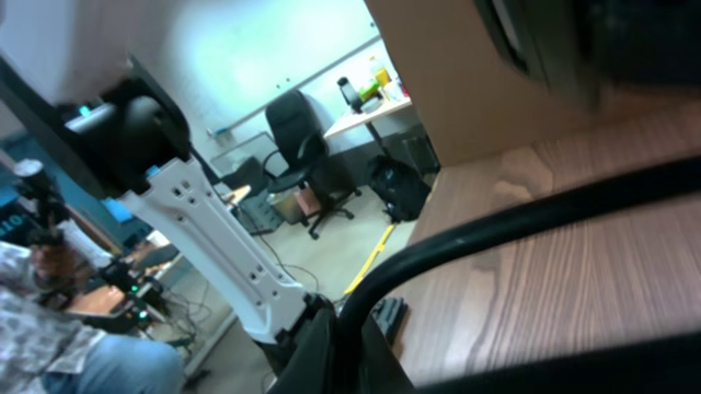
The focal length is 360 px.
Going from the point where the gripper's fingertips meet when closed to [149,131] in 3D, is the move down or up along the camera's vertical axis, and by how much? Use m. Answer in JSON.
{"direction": "up", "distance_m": 0.090}

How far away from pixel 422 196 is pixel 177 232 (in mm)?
1858

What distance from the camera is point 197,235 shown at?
0.333m

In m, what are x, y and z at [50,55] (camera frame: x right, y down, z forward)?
(-0.191, -0.091, 0.227)

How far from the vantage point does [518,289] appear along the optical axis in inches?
17.34

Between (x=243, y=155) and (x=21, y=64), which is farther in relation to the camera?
(x=243, y=155)

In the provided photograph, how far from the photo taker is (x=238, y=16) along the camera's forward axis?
2.506 metres

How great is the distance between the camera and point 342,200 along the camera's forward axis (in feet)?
9.969

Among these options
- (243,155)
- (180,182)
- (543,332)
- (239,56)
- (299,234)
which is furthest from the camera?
(243,155)

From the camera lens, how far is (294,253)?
2791 mm

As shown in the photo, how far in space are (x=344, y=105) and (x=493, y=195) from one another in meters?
2.027

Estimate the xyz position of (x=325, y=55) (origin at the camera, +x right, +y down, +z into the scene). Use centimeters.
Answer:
(-14.2, -95.0, 239.3)

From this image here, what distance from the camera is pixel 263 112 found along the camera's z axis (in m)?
2.902

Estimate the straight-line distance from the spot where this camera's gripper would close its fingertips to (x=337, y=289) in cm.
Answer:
204.6

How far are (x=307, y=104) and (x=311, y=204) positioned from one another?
2.847 feet

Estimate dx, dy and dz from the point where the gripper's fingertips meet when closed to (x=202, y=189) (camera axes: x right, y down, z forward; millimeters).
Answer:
(-135, -40, 236)

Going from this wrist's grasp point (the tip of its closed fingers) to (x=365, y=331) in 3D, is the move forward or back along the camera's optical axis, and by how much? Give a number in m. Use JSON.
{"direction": "back", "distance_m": 0.017}

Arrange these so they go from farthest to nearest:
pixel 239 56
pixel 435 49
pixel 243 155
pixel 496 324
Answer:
pixel 243 155 > pixel 239 56 > pixel 435 49 > pixel 496 324

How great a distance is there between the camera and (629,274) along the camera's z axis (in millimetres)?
378

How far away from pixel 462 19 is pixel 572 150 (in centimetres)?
29.3

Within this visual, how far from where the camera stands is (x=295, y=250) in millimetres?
2834

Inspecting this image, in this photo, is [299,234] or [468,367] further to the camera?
[299,234]

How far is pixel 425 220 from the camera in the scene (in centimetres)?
68.1

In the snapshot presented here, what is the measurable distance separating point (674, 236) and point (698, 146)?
0.172m

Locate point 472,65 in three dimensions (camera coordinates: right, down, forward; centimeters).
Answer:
(23.0, -24.0, 64.7)

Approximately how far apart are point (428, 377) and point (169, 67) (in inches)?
131.87

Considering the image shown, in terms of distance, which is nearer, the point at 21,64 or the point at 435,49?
the point at 21,64
